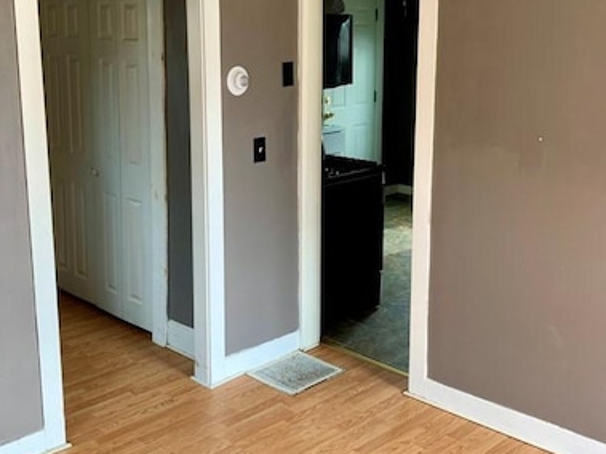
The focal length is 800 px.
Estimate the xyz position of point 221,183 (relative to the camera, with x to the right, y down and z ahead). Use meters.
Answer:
(-0.38, -0.20, 3.68)

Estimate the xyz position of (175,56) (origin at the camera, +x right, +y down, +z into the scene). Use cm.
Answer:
(-63, -83, 385)

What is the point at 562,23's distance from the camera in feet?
9.70

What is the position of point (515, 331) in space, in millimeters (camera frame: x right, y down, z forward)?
(864, 422, 3342)

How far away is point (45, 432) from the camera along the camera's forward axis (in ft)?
10.6

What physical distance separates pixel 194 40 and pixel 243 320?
4.54 ft

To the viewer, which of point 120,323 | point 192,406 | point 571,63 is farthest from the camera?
point 120,323

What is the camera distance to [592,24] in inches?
113

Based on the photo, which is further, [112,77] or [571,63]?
[112,77]

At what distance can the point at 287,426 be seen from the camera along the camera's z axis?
3.53 m

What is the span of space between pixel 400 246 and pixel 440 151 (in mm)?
2755

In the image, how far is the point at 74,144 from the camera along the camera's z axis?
4.63 metres

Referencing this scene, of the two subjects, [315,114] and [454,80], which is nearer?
[454,80]

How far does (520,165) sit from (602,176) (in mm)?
326

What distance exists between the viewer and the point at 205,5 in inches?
135

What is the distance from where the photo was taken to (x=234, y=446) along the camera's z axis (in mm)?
3364

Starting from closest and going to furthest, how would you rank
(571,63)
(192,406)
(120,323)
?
(571,63) < (192,406) < (120,323)

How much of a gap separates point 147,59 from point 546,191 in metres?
2.03

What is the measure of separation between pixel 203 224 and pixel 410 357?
3.74 feet

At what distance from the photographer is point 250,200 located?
384cm

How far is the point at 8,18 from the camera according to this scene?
2.79 m

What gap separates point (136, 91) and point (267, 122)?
0.77 metres
